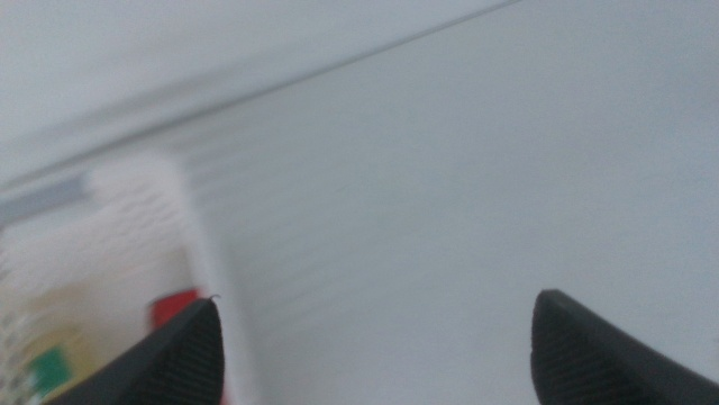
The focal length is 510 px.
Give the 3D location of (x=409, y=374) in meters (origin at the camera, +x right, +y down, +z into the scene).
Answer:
(0.039, 0.135, 0.401)

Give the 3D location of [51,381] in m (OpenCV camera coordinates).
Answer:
(-0.220, 0.128, 0.364)

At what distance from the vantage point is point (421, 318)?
0.41 meters

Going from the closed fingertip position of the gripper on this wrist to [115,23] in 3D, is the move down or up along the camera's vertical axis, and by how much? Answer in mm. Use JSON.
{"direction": "up", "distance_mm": 149}

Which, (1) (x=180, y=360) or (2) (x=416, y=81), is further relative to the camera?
(2) (x=416, y=81)

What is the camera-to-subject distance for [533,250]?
0.42m

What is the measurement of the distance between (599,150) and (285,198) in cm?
28.0

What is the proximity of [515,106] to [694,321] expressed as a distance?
0.747 feet

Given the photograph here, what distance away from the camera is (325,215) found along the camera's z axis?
44.3 cm

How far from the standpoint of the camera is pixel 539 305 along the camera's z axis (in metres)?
0.11

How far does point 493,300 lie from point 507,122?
0.16 m

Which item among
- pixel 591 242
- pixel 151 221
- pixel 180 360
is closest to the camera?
pixel 180 360

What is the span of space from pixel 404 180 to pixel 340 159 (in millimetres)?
61

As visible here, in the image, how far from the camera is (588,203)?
43.5cm

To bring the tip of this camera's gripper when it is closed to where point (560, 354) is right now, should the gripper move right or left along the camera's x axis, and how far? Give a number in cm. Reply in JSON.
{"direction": "right", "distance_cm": 3.7}

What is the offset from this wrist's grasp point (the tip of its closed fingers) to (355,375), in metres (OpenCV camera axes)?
(-0.008, 0.105, 0.283)

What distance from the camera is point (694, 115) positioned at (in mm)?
457

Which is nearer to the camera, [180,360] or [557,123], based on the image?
[180,360]

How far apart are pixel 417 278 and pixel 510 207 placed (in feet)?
0.33

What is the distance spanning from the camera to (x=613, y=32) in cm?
48.7

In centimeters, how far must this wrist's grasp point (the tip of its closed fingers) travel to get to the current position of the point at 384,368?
30.1

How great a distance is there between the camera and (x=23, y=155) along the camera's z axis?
420 millimetres

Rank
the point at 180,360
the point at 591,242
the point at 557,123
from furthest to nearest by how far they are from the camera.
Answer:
the point at 557,123 > the point at 591,242 > the point at 180,360

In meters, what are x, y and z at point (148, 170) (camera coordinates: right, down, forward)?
(-0.128, -0.019, 0.311)

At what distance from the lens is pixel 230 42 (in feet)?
1.32

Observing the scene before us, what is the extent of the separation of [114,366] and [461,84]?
0.43 meters

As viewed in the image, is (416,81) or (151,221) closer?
(151,221)
